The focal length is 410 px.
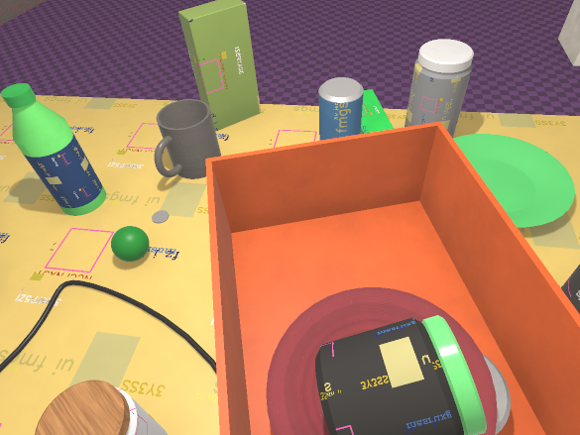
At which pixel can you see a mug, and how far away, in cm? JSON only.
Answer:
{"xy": [186, 141], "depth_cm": 55.0}

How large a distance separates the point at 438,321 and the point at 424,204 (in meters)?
0.263

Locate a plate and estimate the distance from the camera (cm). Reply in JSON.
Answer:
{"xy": [521, 177], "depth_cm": 55.0}

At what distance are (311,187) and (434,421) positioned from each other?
0.964 feet

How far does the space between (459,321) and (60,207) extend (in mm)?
520

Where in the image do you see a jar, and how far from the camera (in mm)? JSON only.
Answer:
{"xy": [398, 391], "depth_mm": 254}

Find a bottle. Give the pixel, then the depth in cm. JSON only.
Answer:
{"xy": [54, 152], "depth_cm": 49.2}

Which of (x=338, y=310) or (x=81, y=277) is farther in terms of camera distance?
(x=81, y=277)

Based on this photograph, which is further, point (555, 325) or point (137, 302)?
point (137, 302)

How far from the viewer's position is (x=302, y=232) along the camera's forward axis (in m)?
0.513

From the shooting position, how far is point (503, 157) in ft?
1.890

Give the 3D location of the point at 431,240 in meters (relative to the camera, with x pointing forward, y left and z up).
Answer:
(0.491, -0.170, -0.027)

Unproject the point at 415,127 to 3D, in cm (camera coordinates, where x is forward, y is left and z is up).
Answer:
(45.0, -13.8, 9.9)

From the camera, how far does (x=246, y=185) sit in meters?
0.467

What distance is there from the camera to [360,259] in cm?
48.0

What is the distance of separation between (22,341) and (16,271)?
0.110 m

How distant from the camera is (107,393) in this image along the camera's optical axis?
0.931ft

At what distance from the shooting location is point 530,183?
0.542 m

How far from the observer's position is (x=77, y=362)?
42.1 cm

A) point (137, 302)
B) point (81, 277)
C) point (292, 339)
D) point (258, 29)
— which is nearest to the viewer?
point (292, 339)

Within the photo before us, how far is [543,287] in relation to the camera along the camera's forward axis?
1.035 feet
